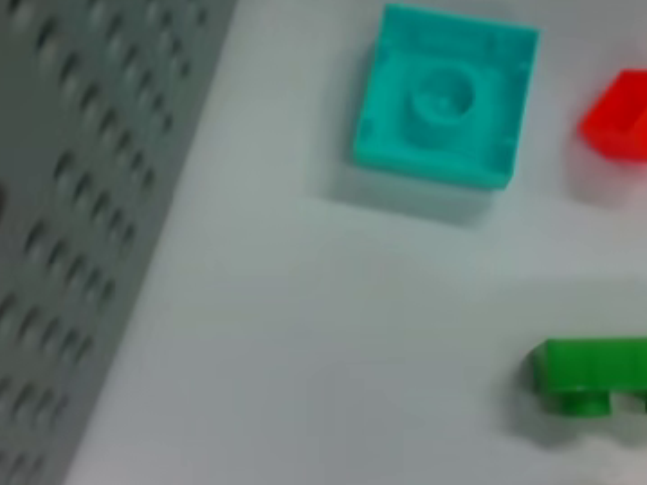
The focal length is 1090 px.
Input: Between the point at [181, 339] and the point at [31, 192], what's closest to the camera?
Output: The point at [31, 192]
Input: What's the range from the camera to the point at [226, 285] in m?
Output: 0.223 meters
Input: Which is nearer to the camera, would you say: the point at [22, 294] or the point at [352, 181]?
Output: The point at [22, 294]
